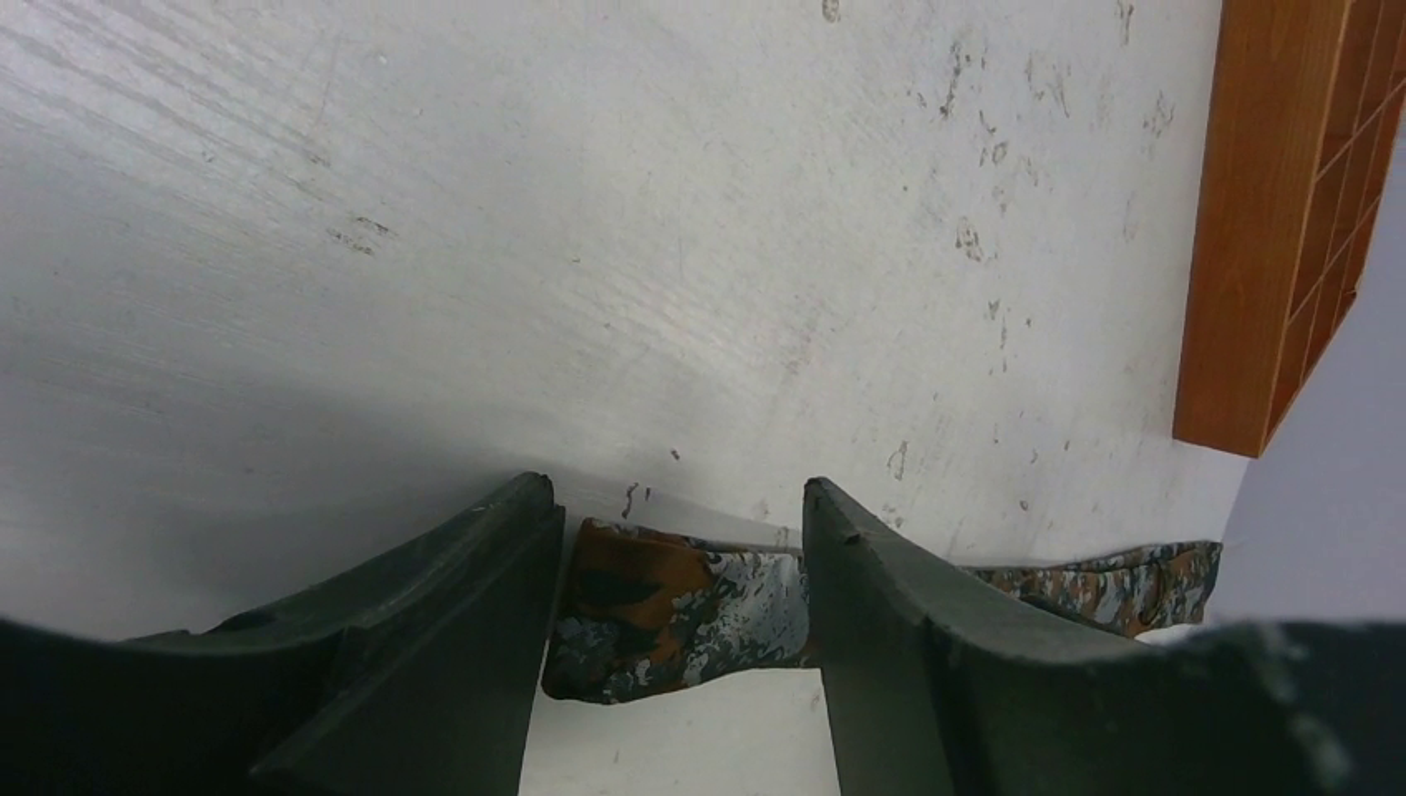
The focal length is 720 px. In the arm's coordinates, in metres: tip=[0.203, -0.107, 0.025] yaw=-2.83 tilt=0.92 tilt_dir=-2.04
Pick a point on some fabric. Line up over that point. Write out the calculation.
Fabric: pixel (685, 612)
Where the gripper would land: (615, 461)
Gap right in the picture ≈ 0.009 m
Gap up in the picture ≈ -0.037 m
Picture right, in the arm's axes = (cos(yaw), sin(yaw)) = (cos(-2.83), sin(-2.83)) = (-0.952, -0.307)
Picture up, in the arm's axes = (-sin(yaw), cos(yaw)) = (0.307, -0.952)
Move = gap right × picture right + gap up × picture up = 0.009 × (-0.952, -0.307) + (-0.037) × (0.307, -0.952) = (-0.020, 0.032) m
Target = tip + move = (0.203, -0.107) + (-0.020, 0.032) = (0.183, -0.075) m
Distance to move = √((-0.020)² + 0.032²) = 0.038 m
Already lined up (within 0.02 m)? 0.038 ≥ 0.02, so no
